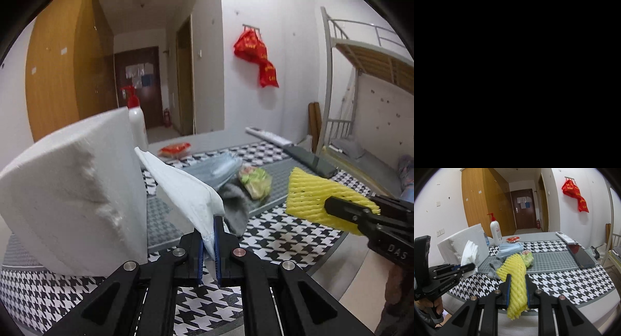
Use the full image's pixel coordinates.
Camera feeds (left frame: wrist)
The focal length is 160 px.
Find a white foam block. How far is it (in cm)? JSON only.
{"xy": [72, 191], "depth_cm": 8.0}
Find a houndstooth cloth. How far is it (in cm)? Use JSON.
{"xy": [284, 240], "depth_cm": 18.9}
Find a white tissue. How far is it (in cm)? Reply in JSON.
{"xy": [181, 186], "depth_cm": 11.4}
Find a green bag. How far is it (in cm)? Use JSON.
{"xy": [255, 182], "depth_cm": 26.1}
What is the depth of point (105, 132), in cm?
10.7
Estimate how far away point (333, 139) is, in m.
1.176
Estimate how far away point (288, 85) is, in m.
1.429
